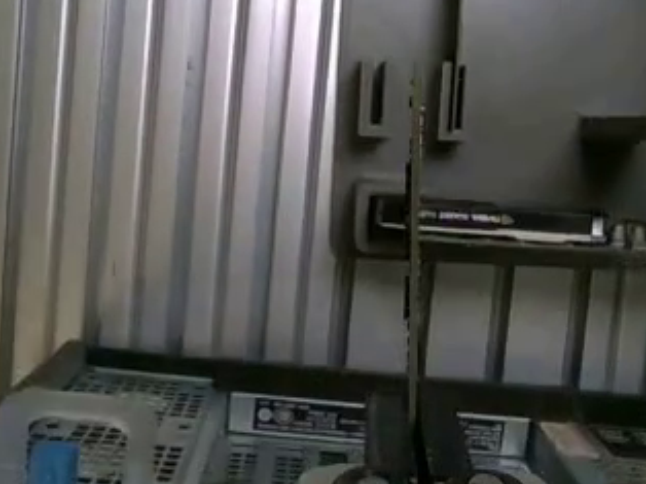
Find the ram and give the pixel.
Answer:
[412, 281]

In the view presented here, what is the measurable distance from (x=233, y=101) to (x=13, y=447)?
190mm

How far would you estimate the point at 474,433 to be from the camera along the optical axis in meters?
0.388

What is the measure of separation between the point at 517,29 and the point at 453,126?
2.38 inches

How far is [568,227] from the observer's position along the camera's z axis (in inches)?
12.38

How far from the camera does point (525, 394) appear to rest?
1.279ft

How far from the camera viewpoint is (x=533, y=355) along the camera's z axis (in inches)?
15.94

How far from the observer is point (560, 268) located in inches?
15.72

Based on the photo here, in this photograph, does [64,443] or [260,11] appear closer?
[64,443]

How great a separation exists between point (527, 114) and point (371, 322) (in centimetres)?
12.5

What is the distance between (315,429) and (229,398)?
0.142 ft

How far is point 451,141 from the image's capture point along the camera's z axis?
0.361m

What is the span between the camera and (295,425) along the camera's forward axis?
389 mm

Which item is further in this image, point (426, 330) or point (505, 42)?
point (426, 330)

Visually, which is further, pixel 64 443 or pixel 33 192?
pixel 33 192

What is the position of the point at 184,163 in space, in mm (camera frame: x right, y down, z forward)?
(-66, -38, 388)

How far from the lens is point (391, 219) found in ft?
1.137

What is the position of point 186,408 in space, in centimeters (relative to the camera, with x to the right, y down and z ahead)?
(-5.9, 7.2, 35.9)
